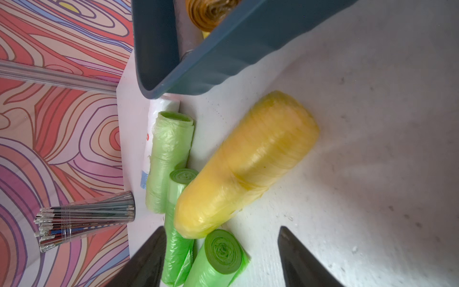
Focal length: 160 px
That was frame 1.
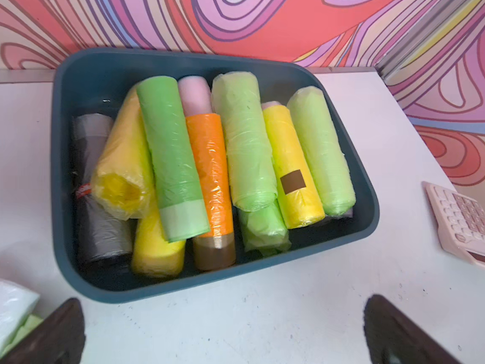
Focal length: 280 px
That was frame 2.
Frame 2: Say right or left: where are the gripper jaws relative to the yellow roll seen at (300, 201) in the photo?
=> left
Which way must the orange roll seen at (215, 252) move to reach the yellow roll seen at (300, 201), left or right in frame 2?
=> right
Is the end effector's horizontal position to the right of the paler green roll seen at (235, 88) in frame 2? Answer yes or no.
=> no
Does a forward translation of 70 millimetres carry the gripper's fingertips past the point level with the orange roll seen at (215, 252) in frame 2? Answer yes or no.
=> no
